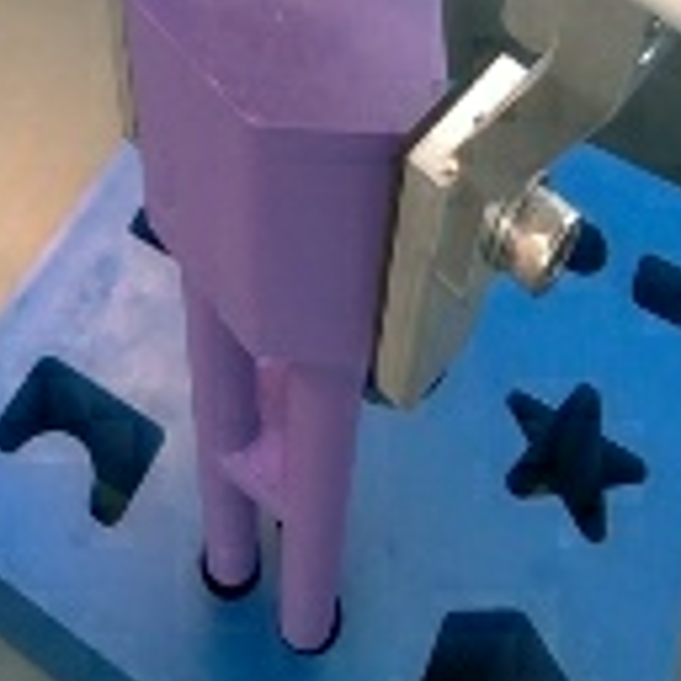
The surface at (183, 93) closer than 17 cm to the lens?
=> Yes.
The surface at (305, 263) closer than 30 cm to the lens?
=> Yes.
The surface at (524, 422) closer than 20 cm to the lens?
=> No.
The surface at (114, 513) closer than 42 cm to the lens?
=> Yes.
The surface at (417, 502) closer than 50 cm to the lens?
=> Yes.
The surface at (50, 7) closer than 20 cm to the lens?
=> No.
